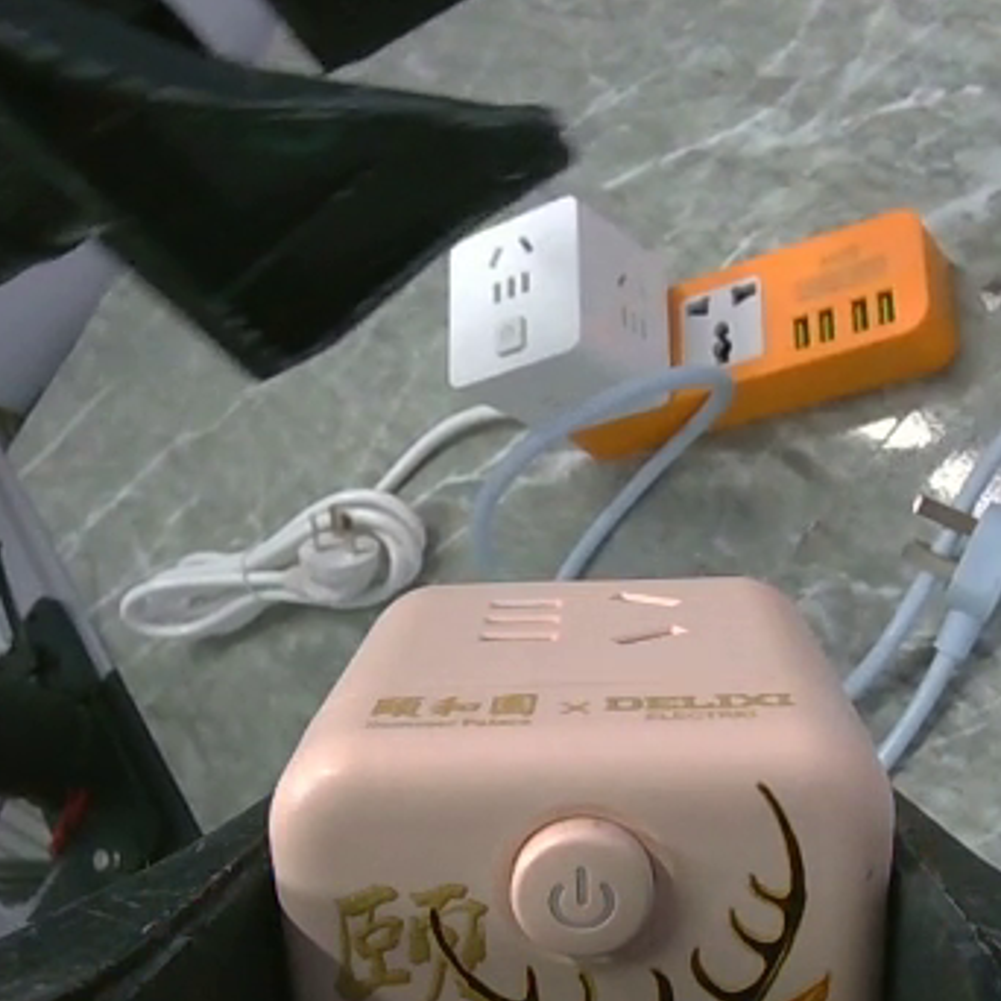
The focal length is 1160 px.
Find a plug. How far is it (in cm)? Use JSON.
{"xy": [560, 297], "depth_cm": 39.2}
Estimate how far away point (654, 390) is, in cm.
42.1
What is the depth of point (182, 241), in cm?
23.5
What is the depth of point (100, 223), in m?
0.23
